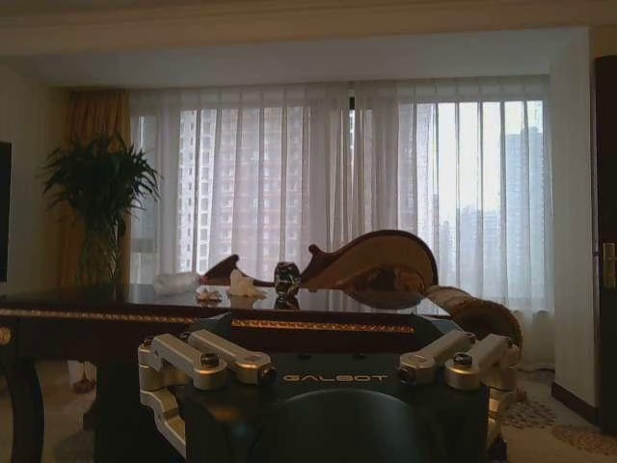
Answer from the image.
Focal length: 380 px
The actual distance between the point at <537, 171> and the point at <73, 57> is close to 3.52 m.
The actual distance between the point at <312, 233> and the point at <106, 212> is close to 1.54 m.
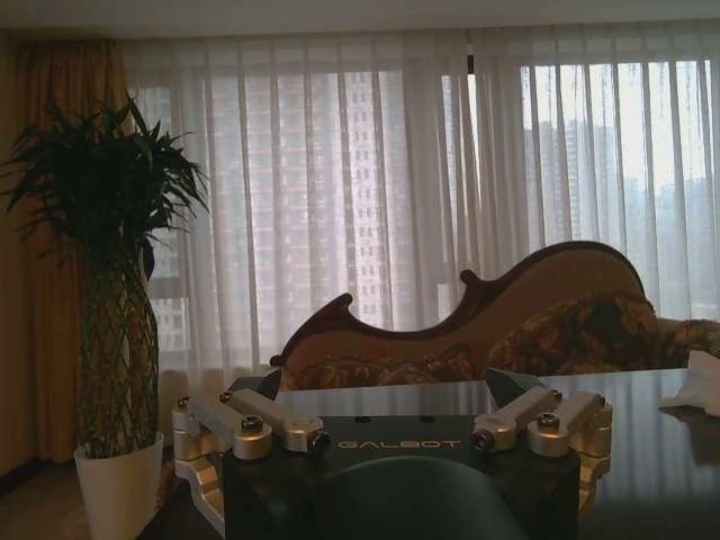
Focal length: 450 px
The actual distance between the point at <356, 100> and the point at <590, 20> is close to 1.32 m.
The actual distance between the point at <343, 340> and the point at <638, 134> is close to 2.16 m.
